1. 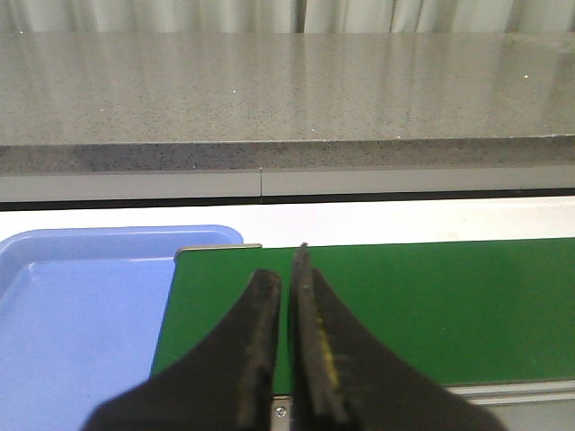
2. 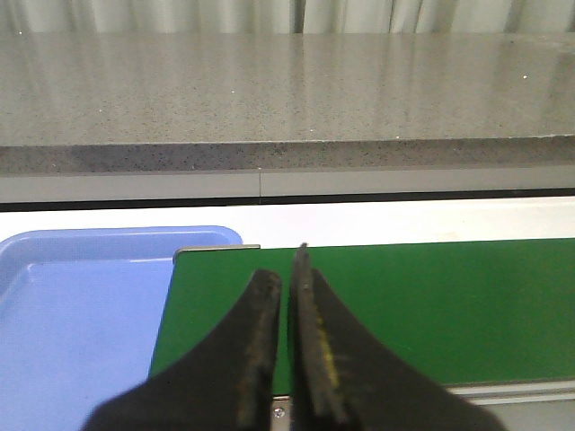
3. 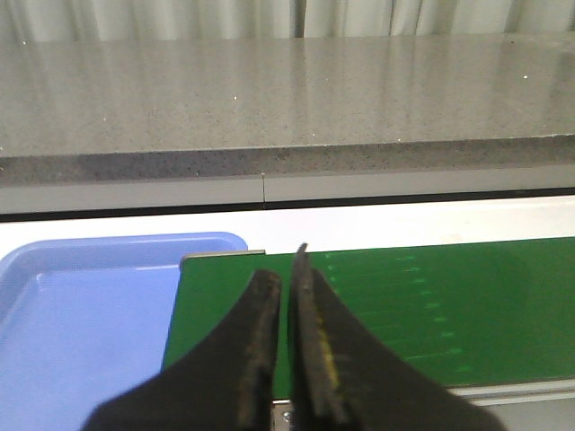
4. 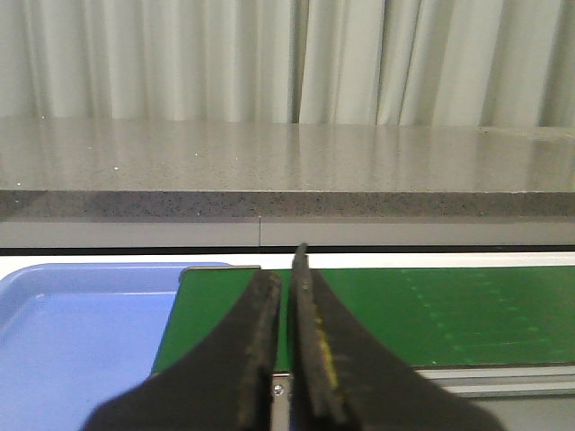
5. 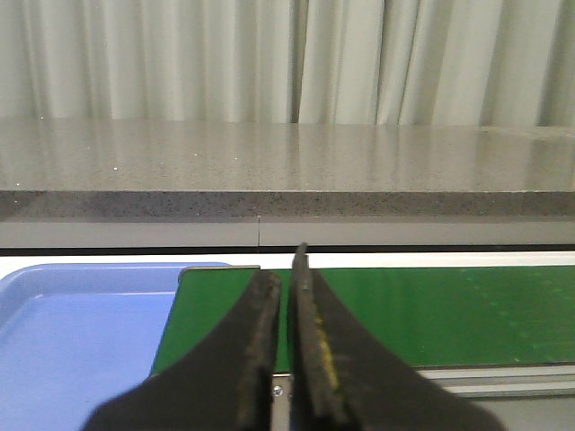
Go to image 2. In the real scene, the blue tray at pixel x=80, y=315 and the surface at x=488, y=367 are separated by 36.3 centimetres, point to point.
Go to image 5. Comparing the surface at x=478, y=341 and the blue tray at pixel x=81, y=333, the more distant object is the blue tray at pixel x=81, y=333.
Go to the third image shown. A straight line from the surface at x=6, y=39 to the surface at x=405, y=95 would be 100.4 centimetres long.
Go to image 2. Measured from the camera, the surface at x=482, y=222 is 56.8 centimetres away.
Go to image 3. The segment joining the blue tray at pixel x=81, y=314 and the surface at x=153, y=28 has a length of 84.4 centimetres.
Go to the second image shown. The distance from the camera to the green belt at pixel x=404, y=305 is 35.2 centimetres.
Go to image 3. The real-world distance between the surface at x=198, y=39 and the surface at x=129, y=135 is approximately 58.8 centimetres.
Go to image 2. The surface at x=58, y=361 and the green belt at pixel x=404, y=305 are 29.9 centimetres apart.
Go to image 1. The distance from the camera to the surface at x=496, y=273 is 38.4 centimetres.
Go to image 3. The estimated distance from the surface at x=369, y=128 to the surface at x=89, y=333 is 41.8 centimetres.
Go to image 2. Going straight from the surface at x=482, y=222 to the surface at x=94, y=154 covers 50.0 centimetres.
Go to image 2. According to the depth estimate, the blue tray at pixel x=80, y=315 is 43.2 centimetres from the camera.
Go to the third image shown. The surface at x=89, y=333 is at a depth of 42.6 centimetres.
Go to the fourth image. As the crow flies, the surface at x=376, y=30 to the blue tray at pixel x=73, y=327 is 94.1 centimetres.
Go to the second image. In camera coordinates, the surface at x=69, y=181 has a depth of 57.8 centimetres.
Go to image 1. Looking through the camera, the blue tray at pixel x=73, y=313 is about 43.3 centimetres away.
